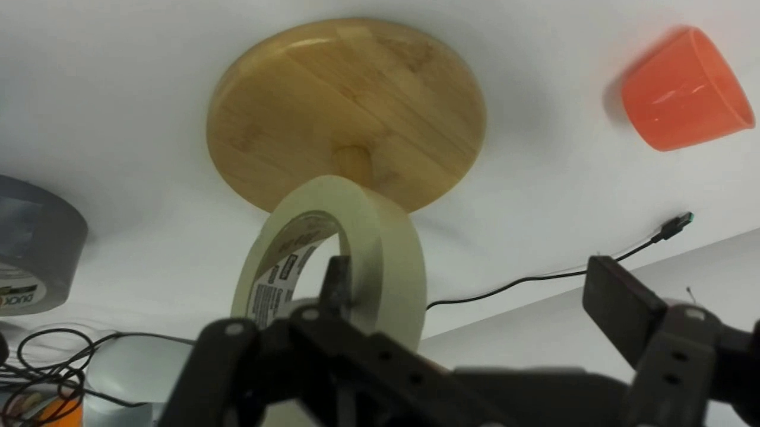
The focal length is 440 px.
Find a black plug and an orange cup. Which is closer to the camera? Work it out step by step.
Black plug: at (670, 228), depth ~ 42.9 cm
Orange cup: at (683, 95), depth ~ 22.2 cm
Depths: 22.2 < 42.9
Closer: orange cup
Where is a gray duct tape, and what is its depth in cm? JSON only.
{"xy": [59, 242], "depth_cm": 27.2}
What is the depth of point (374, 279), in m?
0.163
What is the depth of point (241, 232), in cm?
34.7
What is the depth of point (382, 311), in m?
0.157
